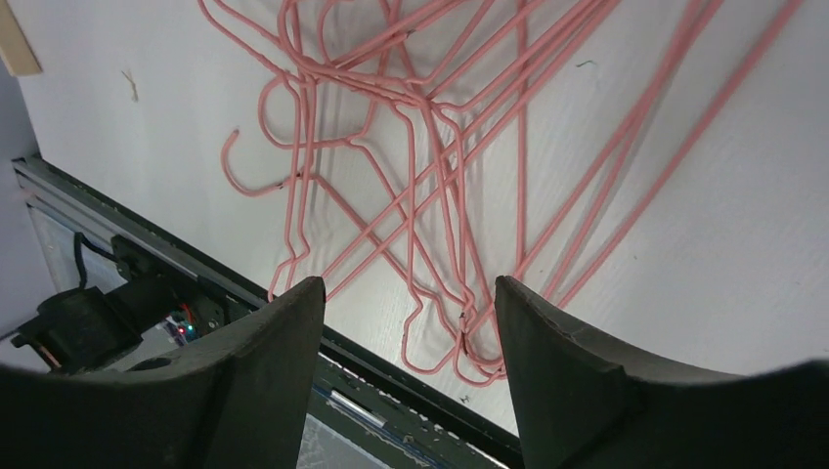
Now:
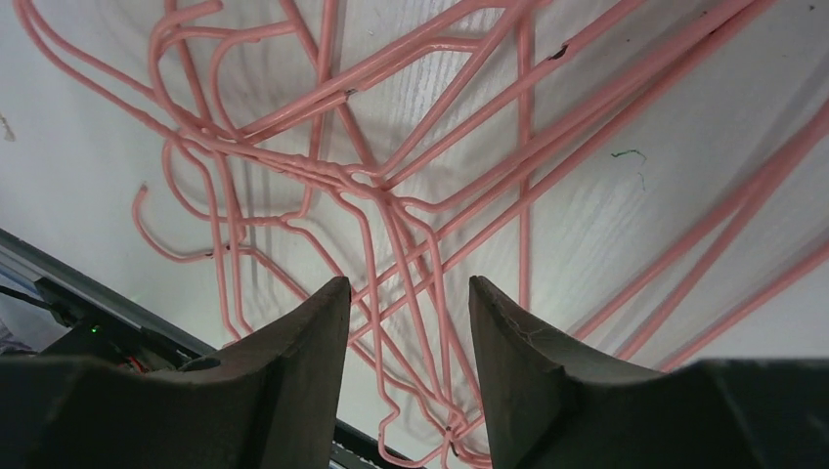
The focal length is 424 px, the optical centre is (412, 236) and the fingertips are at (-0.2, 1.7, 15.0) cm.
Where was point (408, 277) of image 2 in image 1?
[440, 172]
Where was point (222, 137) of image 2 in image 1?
[322, 65]
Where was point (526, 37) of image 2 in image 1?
out of view
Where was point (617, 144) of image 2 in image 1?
[579, 56]
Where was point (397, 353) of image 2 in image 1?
[425, 255]
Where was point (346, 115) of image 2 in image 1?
[403, 51]
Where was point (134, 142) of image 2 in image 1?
[239, 90]
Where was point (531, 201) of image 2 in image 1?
[527, 100]
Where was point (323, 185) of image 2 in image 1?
[385, 98]
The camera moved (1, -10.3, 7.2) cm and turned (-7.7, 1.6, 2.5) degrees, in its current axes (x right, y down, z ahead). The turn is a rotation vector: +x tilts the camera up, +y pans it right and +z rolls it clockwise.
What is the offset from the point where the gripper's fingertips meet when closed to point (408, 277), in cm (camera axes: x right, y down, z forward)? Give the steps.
Same point in image 1: (440, 172)
Lens distortion: small
With the camera's turn undone = (440, 172) rotated by (7.7, -1.6, -2.5) degrees = (425, 111)
Disparity in y = 111 - 277 = -166 px
Pixels from centre = 111 - 236 = -125 px
Depth = (focal length * move down - pixels from centre * move ahead) / disparity = (424 * (-10.3) - (-125) * 7.2) / (-166) = (-4367.2 - (-900)) / (-166) = -3467.2 / (-166) = 20.9 cm
Right of the camera = (x - centre x) * depth / focal length = (408 - 412) * 20.9 / 424 = -0.2 cm
Down from the camera = (y - centre y) * depth / focal length = (277 - 236) * 20.9 / 424 = 2.0 cm
From the fingertips = (right, down, depth) - fingertips = (-0.2, 2.0, 20.9) - (-0.2, 1.7, 15.0) = (0.0, 0.3, 5.9) cm
Between the fingers? no
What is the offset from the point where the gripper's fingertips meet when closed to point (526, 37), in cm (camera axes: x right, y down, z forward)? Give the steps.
Same point in image 1: out of view, so can't triangulate
Estimated depth: about 13.6 cm
Right of the camera = (x - centre x) * depth / focal length = (526 - 412) * 13.6 / 424 = 3.7 cm
Down from the camera = (y - centre y) * depth / focal length = (37 - 236) * 13.6 / 424 = -6.4 cm
From the fingertips = (right, down, depth) - fingertips = (3.7, -6.4, 13.6) - (-0.2, 1.7, 15.0) = (3.9, -8.1, -1.4) cm
Between the fingers? no
